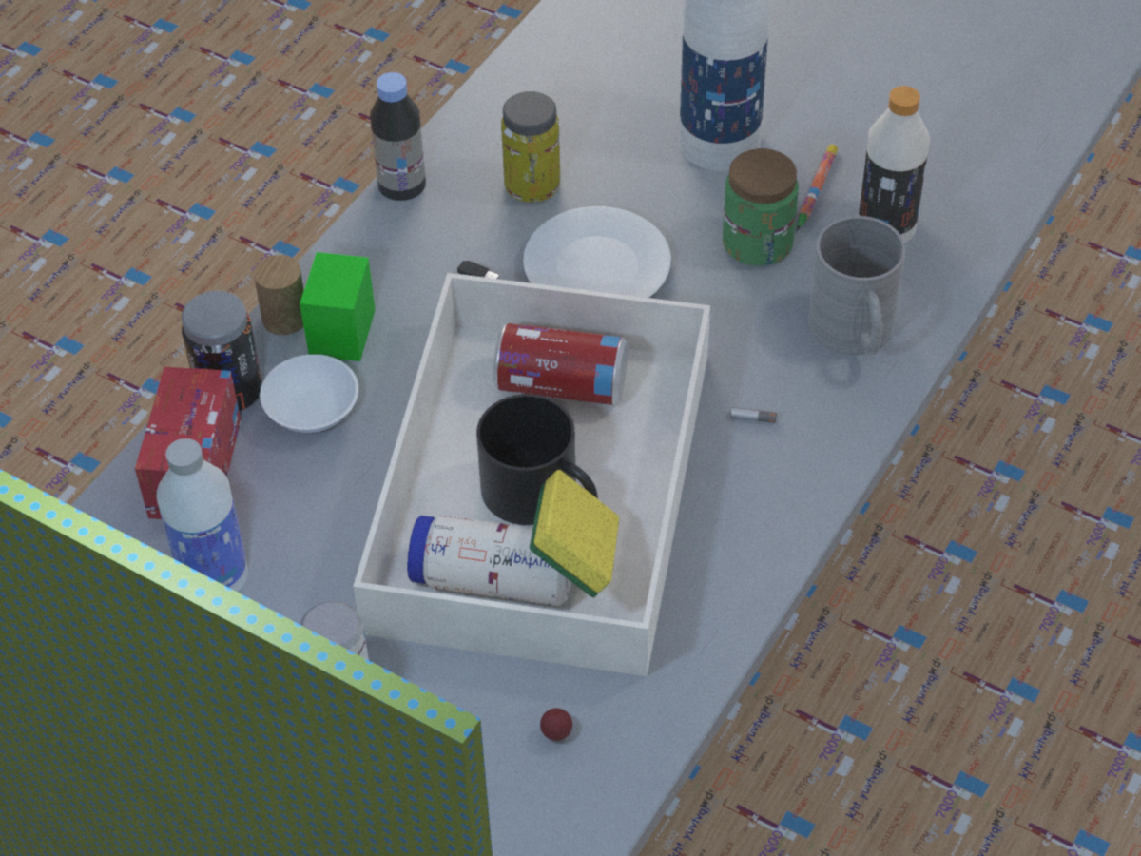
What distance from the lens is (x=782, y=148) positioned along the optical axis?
233.1 cm

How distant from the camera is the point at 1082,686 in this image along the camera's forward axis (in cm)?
276.5

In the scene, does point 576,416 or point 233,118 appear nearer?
point 576,416

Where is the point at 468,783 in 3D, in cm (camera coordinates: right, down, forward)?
(-6.3, 21.8, 132.6)

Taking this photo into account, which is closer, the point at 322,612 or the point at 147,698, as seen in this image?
the point at 147,698

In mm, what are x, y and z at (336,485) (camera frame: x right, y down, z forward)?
(-222, 55, 2049)

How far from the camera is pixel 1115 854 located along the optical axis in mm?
2613

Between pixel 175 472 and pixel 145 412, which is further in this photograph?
pixel 145 412

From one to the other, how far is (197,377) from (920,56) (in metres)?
0.916

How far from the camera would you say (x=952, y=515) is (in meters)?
2.939

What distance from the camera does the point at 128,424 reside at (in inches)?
120.57

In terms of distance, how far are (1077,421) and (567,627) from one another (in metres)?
1.384

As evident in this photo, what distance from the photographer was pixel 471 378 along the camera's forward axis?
2127 millimetres

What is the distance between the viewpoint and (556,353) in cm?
206.2

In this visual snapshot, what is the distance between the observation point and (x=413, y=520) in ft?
6.618

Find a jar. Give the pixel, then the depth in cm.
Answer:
[482,560], 191.4 cm

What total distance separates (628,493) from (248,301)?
131.5 cm

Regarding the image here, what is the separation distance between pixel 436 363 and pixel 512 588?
284 millimetres
